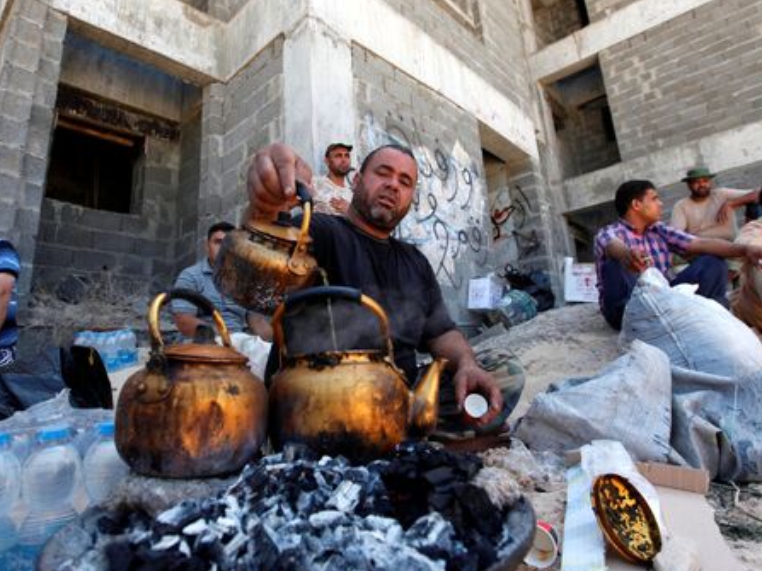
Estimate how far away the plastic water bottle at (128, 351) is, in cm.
377.1
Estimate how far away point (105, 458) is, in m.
1.375
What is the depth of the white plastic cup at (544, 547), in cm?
118.2
